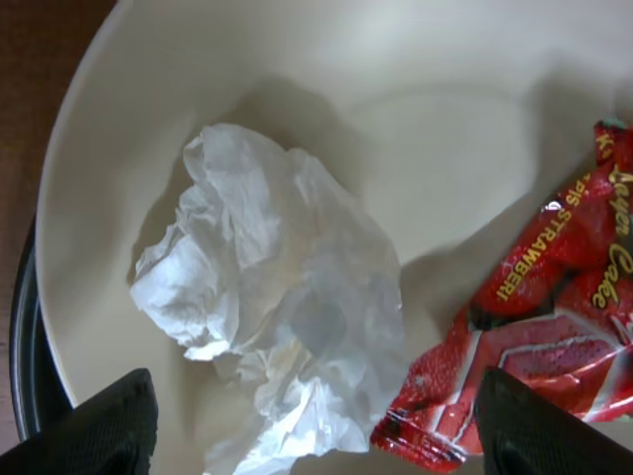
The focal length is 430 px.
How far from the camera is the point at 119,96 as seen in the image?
9.5cm

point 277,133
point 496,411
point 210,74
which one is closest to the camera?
point 496,411

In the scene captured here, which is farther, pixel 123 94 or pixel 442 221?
pixel 442 221

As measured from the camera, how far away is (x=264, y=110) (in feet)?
0.412

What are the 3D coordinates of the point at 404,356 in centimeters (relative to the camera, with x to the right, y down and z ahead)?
(2.0, 2.7, 9.5)

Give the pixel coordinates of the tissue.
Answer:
[278, 290]

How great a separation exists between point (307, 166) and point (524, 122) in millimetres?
64

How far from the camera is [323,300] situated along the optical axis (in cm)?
9.1

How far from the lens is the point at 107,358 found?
123 millimetres

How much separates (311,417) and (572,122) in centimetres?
10.7

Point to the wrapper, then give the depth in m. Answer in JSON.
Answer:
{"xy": [595, 304], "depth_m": 0.112}

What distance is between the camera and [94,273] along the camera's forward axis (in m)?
0.116

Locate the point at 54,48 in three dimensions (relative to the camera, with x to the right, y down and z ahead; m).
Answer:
(-0.086, -0.062, 0.140)

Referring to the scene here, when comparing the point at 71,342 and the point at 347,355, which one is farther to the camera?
the point at 71,342

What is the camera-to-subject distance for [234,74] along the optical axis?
0.114 metres

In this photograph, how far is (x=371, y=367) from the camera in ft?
0.301

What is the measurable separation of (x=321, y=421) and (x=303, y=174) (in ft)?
0.208

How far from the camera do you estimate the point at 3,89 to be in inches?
5.74

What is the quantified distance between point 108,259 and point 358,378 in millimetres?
76
